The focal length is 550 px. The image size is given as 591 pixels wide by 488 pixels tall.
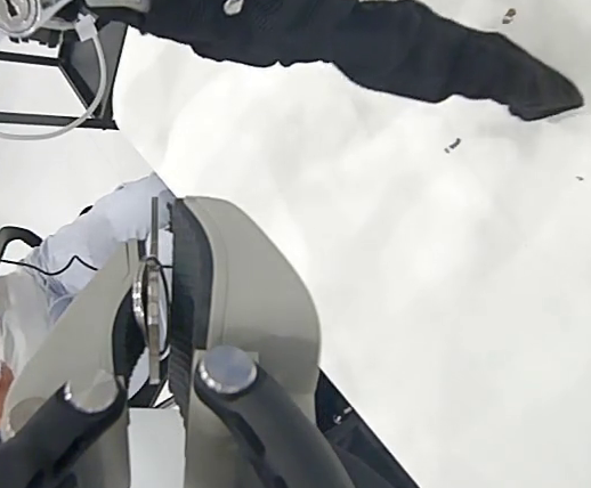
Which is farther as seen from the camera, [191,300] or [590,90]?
[590,90]

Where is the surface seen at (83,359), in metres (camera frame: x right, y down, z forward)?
(-0.036, 0.020, 0.089)

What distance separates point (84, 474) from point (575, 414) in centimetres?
33.1

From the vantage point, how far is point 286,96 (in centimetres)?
48.8

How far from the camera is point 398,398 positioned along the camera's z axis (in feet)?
1.402

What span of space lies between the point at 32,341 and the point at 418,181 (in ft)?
2.557

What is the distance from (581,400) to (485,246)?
0.102 m

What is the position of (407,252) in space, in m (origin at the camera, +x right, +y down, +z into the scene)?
(0.077, 0.006, 0.414)

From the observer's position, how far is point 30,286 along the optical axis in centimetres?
95.1

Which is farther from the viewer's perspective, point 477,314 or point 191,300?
point 477,314

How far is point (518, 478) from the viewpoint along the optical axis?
36.6 centimetres

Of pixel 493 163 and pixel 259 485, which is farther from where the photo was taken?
pixel 493 163

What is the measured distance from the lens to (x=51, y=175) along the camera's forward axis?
2.289 metres

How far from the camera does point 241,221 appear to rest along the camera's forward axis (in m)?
0.115

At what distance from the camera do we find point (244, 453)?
8.1 cm

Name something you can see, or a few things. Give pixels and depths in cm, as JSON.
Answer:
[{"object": "key", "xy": [153, 297], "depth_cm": 10.6}]

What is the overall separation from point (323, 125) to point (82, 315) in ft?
1.262

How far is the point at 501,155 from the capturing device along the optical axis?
36.2 centimetres
